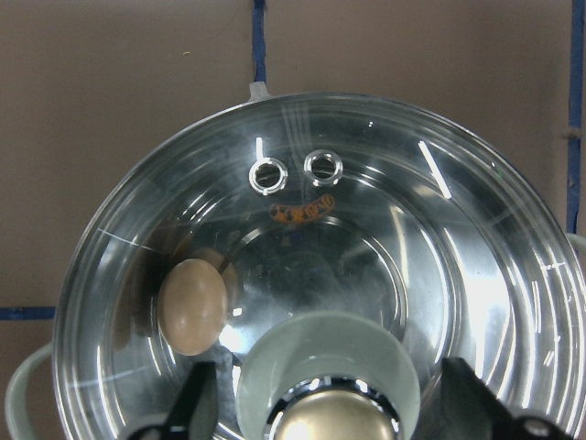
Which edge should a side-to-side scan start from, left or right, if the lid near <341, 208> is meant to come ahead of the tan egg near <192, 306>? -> right
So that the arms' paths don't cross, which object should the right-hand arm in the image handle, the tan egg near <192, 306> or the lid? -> the lid
